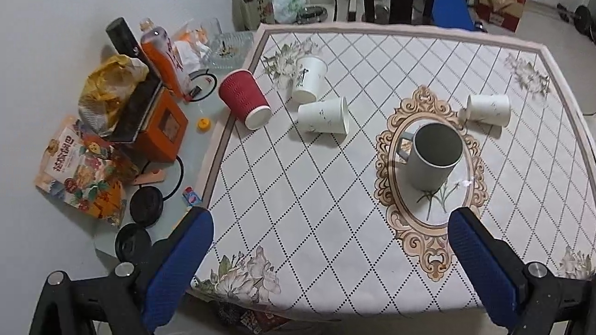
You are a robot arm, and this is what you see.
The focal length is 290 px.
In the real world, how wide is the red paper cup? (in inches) 2.9 in
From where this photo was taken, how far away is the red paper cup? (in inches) 22.3 in
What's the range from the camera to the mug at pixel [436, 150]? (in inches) 18.5 in
